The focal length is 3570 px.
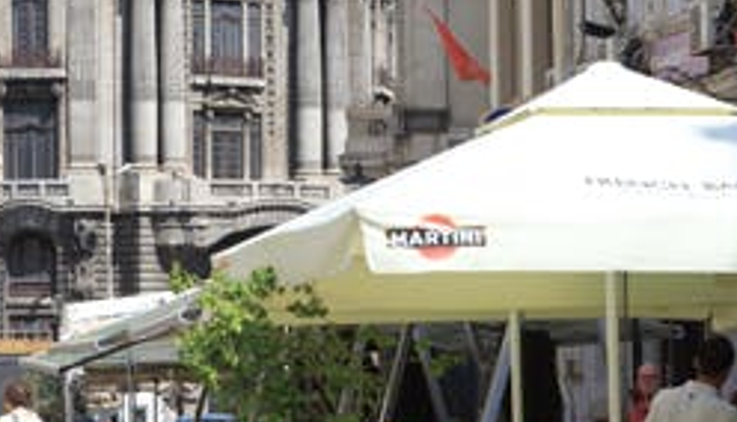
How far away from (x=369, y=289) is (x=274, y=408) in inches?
51.8

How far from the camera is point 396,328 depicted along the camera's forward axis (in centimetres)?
2035

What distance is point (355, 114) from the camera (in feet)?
209

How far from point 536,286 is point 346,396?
5.57 ft

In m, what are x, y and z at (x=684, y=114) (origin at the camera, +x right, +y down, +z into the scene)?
(1.37, -0.42, 15.52)

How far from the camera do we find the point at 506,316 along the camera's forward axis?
1898cm

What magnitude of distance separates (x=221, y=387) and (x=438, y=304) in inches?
55.6

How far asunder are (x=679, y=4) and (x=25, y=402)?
11.5 meters

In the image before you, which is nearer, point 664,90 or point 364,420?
point 664,90

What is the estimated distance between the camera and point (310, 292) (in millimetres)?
17585

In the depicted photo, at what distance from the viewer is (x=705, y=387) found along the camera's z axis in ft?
53.5

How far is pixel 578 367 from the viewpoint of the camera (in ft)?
144

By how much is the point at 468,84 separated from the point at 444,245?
4290 centimetres

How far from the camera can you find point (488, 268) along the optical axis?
14.3 metres

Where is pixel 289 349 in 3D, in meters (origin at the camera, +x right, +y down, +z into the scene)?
(-0.40, 0.71, 18.33)

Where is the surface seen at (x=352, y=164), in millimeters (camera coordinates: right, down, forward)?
(-292, -822, 63742)

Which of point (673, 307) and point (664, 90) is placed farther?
point (673, 307)

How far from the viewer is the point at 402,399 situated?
91.0ft

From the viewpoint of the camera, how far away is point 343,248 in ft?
48.3

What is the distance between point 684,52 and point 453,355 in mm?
17298
